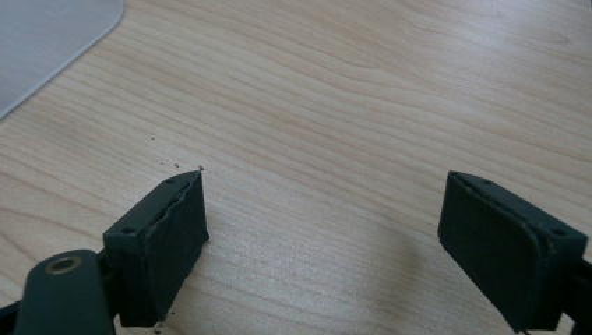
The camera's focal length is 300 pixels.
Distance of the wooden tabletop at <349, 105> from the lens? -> approx. 136 millimetres
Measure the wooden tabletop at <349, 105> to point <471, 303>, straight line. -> approx. 89 millimetres
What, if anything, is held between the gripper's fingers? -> Nothing
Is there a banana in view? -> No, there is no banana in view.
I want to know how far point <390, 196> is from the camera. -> approx. 116 millimetres
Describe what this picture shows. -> Two dark gripper fingers are spread apart over a light wood-grain surface, with part of a smooth grey, round-cornered object at the upper left.
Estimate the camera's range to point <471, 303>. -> approx. 101 millimetres
